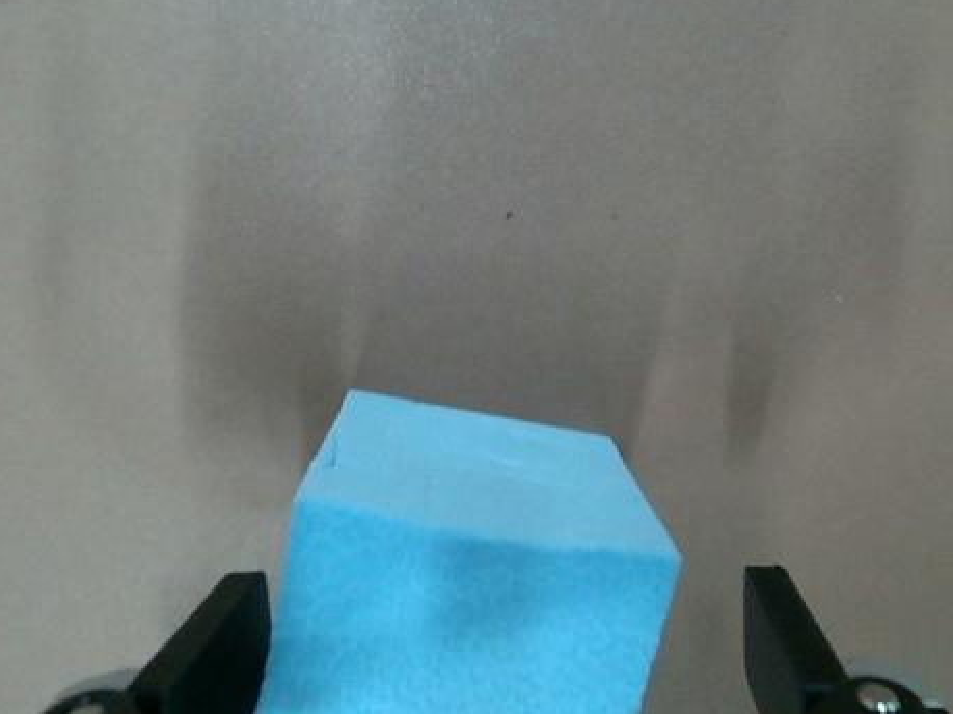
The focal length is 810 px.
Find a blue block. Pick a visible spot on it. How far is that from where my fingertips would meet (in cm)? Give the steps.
Where the fingertips would meet: at (508, 582), depth ≈ 16.4 cm
Blue block: at (480, 567), depth ≈ 12.0 cm
Forward = object depth - fingertip depth = 12.0 - 16.4 = -4.4 cm
Right of the fingertips ≈ -0.1 cm
Down from the fingertips ≈ -1.8 cm
Distance = √(forward² + right² + down²) = √((-4.4)² + (-0.1)² + (-1.8)²) = 4.8 cm
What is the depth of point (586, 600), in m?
0.122
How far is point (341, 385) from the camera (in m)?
0.169
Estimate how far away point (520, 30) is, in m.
0.166
